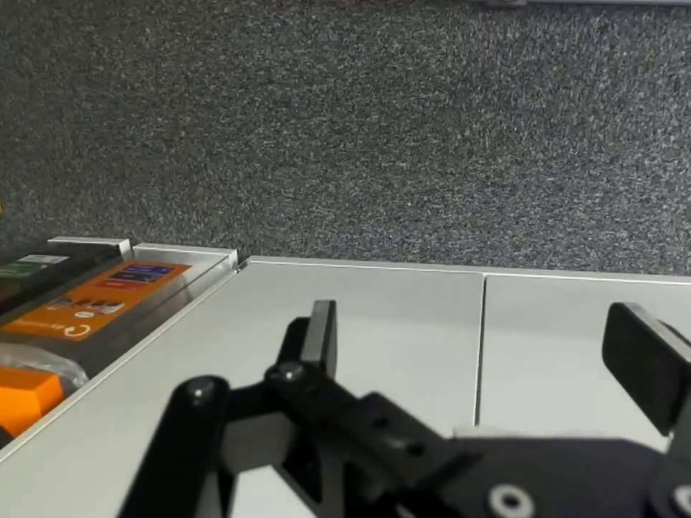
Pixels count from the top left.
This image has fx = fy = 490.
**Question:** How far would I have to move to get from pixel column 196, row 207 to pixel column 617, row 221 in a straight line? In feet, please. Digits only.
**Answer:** 3

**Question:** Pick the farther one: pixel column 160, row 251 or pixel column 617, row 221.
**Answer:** pixel column 160, row 251

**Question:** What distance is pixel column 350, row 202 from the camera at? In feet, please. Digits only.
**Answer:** 4

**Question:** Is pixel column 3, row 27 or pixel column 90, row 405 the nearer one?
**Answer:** pixel column 90, row 405

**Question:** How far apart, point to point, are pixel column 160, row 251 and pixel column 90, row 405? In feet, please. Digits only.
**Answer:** 2

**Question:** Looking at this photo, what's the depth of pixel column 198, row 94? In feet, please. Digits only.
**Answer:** 4

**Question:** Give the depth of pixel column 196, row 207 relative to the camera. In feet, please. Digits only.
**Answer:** 4

